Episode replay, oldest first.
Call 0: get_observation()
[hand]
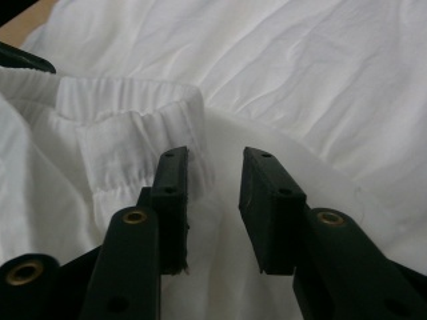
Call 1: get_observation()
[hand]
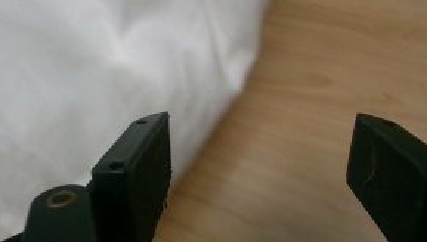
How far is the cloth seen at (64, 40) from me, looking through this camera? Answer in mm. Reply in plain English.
The camera sees the cloth seen at (64, 40) at a depth of 198 millimetres.
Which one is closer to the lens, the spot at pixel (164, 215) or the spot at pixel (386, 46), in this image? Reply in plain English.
When the spot at pixel (164, 215) and the spot at pixel (386, 46) are compared by distance to the camera, the closer is the spot at pixel (164, 215).
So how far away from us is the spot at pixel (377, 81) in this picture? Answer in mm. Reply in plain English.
The estimated depth of the spot at pixel (377, 81) from the camera is 183 millimetres.
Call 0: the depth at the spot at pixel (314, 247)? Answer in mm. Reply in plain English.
The image puts the spot at pixel (314, 247) at a depth of 67 millimetres.
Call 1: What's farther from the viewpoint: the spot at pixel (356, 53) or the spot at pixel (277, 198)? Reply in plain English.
Of the spot at pixel (356, 53) and the spot at pixel (277, 198), the more distant from the viewpoint is the spot at pixel (356, 53).
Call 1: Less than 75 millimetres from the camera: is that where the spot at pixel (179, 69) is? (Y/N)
N
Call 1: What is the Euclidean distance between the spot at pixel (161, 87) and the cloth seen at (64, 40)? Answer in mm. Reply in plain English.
Between the spot at pixel (161, 87) and the cloth seen at (64, 40), the distance is 70 millimetres.
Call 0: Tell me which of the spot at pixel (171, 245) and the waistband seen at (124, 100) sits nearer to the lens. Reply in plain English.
Of the spot at pixel (171, 245) and the waistband seen at (124, 100), nearest the camera position is the spot at pixel (171, 245).
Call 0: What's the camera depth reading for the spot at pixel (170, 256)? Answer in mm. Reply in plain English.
The distance between the camera and the spot at pixel (170, 256) comes out to 79 millimetres.
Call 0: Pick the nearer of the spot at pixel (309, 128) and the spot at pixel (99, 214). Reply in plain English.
Of the spot at pixel (309, 128) and the spot at pixel (99, 214), the shallower in depth is the spot at pixel (99, 214).
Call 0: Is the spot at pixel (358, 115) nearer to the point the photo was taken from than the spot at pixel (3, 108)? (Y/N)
N
